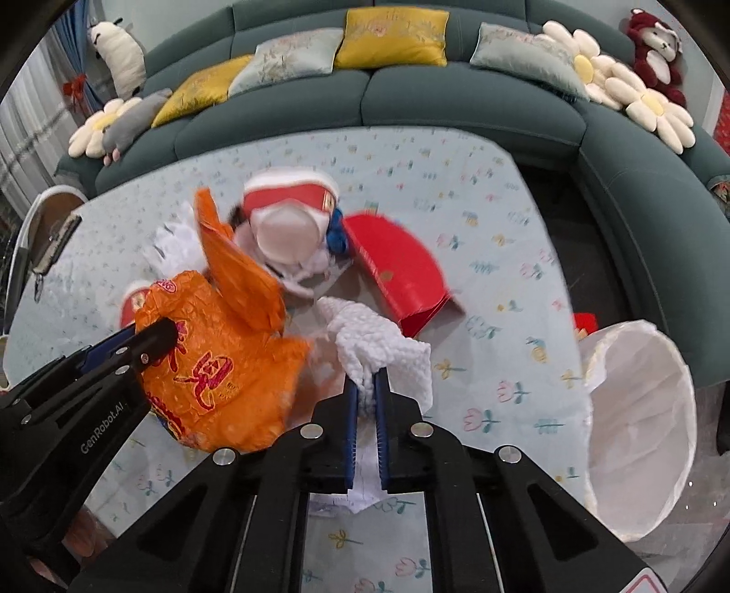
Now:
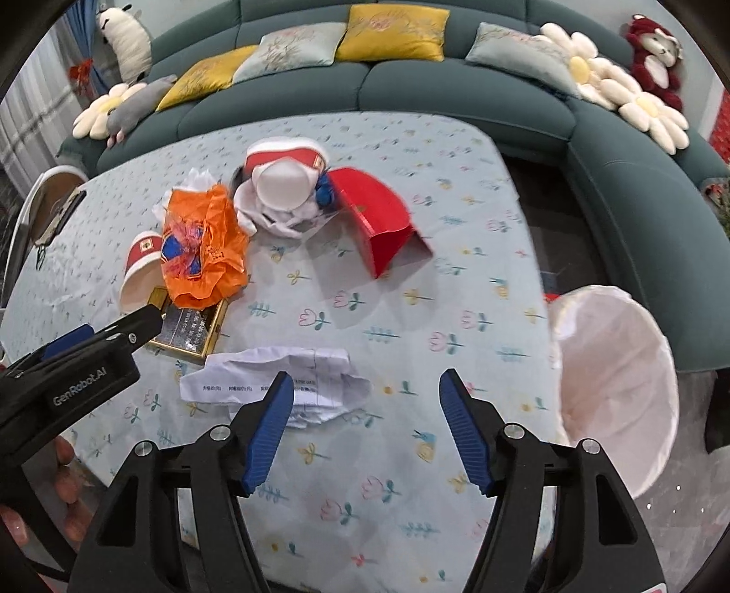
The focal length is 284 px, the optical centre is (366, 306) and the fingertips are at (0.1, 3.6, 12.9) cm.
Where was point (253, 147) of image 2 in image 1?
[251, 180]
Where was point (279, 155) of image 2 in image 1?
[281, 194]
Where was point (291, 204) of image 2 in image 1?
[299, 255]
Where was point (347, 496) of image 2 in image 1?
[381, 575]
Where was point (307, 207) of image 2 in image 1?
[317, 256]
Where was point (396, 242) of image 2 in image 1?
[428, 314]
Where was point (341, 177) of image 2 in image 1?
[358, 228]
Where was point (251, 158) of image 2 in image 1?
[249, 197]
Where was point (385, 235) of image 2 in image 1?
[417, 314]
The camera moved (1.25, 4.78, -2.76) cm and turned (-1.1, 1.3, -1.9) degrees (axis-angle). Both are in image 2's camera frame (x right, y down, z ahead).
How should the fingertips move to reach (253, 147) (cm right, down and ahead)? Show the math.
Same point in image 1: (251, 180)
Lens distortion: too large to triangulate
Depth ≈ 25.1 cm
Right of the camera ≈ -12.1 cm
Down from the camera ≈ -17.0 cm
From the fingertips = (right, down, depth) - fingertips = (-12.1, -17.0, 25.1) - (0.1, 3.6, 12.9) = (-12.2, -20.6, 12.2) cm
If I closed now, would that point be between the fingertips? no
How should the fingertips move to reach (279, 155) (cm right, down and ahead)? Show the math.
Same point in image 1: (281, 194)
Lens distortion: too large to triangulate
Depth ≈ 24.2 cm
Right of the camera ≈ -8.6 cm
Down from the camera ≈ -15.0 cm
From the fingertips = (right, down, depth) - fingertips = (-8.6, -15.0, 24.2) - (0.1, 3.6, 12.9) = (-8.7, -18.6, 11.3) cm
If I closed now, would that point be between the fingertips? no
